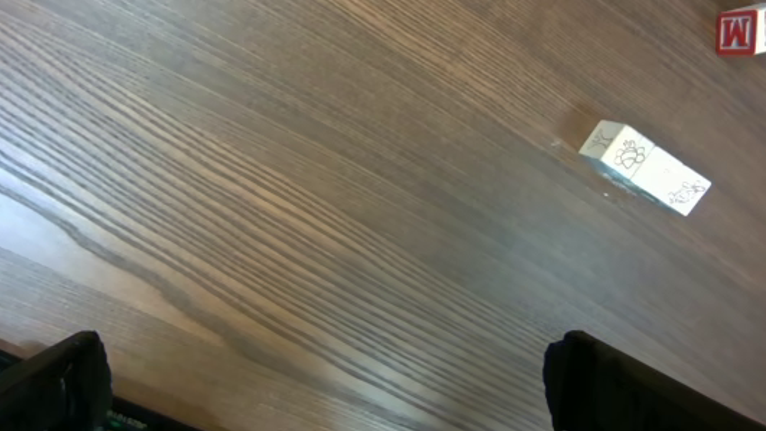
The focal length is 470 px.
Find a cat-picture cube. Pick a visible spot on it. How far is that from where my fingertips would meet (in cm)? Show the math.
Where the fingertips would meet: at (330, 357), depth ≈ 9.5 cm
Cat-picture cube: at (753, 26), depth ≈ 31.9 cm
Forward = object depth − fingertip depth = 31.9 − 9.5 = 22.4 cm
Right of the fingertips ≈ 28.8 cm
Down from the fingertips ≈ -14.7 cm
Distance = √(forward² + right² + down²) = √(22.4² + 28.8² + (-14.7)²) = 39.3 cm
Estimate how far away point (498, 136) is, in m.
0.351
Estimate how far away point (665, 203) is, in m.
0.348
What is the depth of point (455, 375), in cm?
40.5
